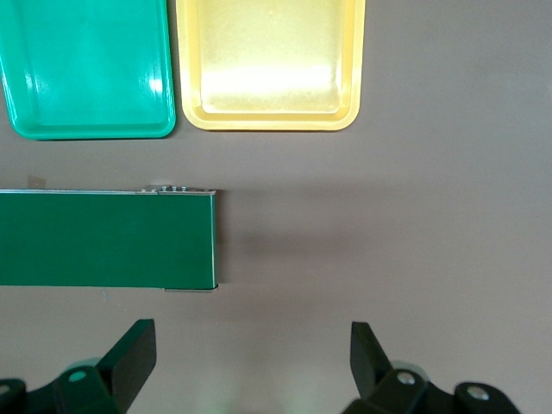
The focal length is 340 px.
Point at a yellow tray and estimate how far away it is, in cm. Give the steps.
Position in the image: (272, 65)
Endpoints: (180, 65), (360, 65)
Apparent span = 360 − 180 = 180 px
Physical span ≈ 26.6 cm
Depth = focal length × physical span ÷ apparent span = 340 × 26.6 ÷ 180 = 50.2 cm
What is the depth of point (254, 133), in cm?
53.1
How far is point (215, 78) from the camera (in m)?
0.513
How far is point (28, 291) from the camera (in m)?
0.596
